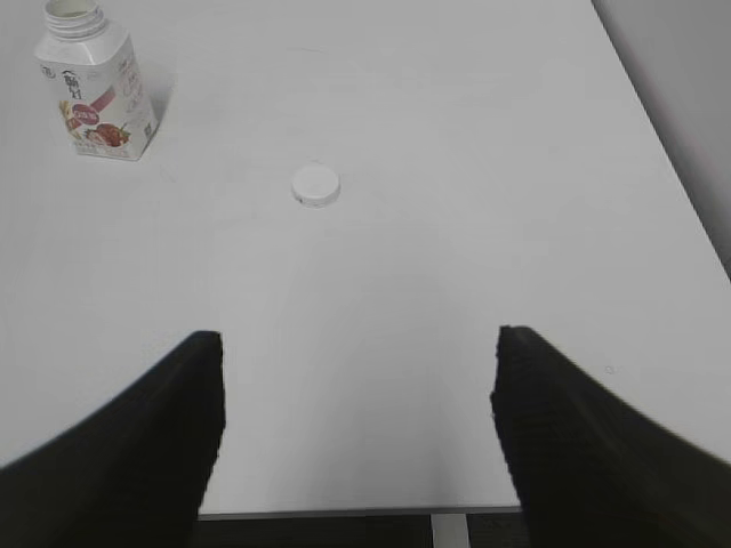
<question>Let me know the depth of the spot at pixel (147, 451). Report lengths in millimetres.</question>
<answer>Around 82 mm.</answer>
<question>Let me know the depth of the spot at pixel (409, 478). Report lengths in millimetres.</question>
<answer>Around 325 mm.</answer>
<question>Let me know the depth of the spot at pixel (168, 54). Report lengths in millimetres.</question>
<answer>Around 551 mm.</answer>
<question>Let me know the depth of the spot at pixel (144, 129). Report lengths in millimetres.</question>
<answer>Around 465 mm.</answer>
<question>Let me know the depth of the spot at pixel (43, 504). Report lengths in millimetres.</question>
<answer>Around 63 mm.</answer>
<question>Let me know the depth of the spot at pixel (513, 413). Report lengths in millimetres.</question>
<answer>Around 110 mm.</answer>
